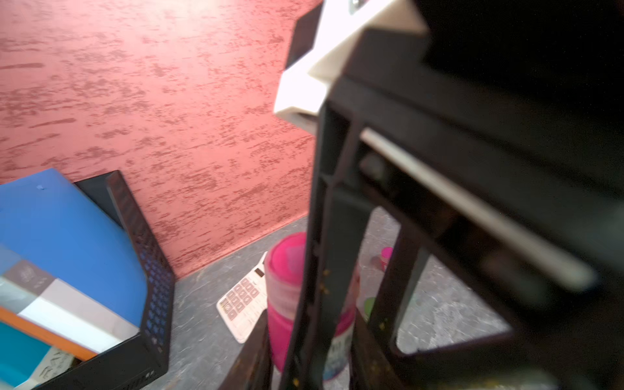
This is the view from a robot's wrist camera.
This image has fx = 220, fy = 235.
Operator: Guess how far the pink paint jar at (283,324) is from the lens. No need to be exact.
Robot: It's roughly 3 inches from the lens.
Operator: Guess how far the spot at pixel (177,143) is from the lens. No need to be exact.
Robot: It's roughly 20 inches from the lens.
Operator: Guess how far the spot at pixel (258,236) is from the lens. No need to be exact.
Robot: It's roughly 26 inches from the lens.
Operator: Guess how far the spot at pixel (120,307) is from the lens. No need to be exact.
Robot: It's roughly 14 inches from the lens.
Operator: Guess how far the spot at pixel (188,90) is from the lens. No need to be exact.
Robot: It's roughly 19 inches from the lens.
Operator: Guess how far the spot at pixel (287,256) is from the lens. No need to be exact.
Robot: It's roughly 3 inches from the lens.
